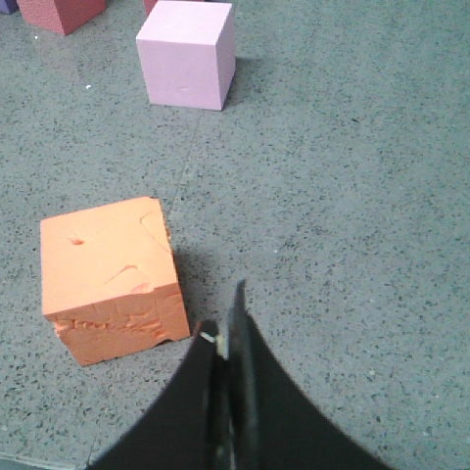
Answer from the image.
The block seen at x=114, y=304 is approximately 2.5 inches in width.
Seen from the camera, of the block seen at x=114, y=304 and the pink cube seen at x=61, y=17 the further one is the pink cube.
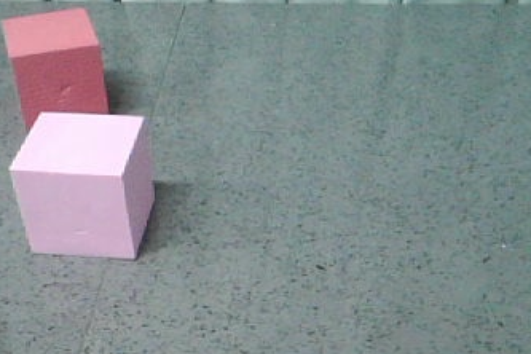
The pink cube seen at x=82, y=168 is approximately 3.3 inches in width.
